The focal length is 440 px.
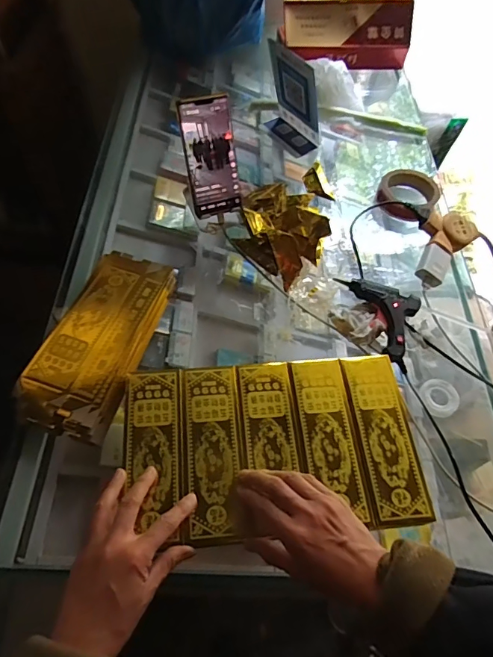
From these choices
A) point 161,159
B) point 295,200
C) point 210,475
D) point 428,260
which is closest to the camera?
point 210,475

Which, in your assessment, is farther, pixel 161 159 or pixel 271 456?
pixel 161 159

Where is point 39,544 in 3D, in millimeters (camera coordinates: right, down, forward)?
(-226, 237, 482)

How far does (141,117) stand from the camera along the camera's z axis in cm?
89.4

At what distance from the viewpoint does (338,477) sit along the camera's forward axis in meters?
0.477

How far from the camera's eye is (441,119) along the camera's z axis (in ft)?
3.017

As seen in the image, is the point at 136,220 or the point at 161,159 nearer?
the point at 136,220

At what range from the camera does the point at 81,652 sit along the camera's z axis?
13.19 inches

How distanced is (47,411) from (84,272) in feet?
0.778

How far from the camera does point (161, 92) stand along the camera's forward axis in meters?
0.942

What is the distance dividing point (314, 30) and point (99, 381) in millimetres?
861

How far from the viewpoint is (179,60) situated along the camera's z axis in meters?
0.940

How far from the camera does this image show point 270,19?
3.441 ft

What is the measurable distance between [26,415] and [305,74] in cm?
64.4

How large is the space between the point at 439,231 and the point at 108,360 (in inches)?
20.37

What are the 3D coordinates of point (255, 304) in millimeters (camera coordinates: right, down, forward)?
(15, -42, 762)

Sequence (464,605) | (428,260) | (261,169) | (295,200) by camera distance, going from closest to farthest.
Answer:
(464,605), (428,260), (295,200), (261,169)

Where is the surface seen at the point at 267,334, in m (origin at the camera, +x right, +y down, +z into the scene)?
(0.034, 0.009, 0.711)

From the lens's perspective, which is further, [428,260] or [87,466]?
[428,260]

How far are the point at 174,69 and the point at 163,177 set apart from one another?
0.991ft

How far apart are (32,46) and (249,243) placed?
69.1cm

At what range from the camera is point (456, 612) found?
0.341 meters

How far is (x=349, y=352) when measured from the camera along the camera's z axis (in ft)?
2.514
